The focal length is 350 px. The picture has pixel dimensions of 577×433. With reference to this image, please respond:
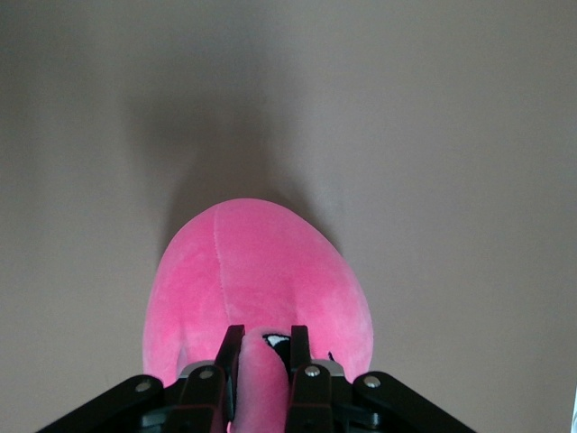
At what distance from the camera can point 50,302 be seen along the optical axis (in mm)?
288

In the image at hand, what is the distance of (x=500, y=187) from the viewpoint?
0.30 metres

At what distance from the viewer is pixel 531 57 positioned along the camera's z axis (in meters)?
0.28

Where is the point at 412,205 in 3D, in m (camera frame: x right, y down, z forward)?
(0.105, -0.011, 0.299)

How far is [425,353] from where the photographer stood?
32.8 centimetres

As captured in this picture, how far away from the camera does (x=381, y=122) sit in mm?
284

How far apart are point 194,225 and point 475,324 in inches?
10.92

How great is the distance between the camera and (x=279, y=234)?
0.625 feet

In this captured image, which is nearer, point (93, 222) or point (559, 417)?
point (93, 222)

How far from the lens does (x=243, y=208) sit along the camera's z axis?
210 millimetres

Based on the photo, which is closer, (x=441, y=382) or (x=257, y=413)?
(x=257, y=413)

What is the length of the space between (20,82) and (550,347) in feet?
1.69

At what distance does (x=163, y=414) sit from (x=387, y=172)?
0.794ft

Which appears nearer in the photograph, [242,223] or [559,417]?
[242,223]

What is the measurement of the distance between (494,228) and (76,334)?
1.237 ft

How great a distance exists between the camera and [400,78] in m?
0.28

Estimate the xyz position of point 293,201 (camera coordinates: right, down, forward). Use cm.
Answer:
(0.2, -1.4, 29.0)

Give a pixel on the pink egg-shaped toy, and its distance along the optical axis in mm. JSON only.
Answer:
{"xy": [262, 280], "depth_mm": 169}
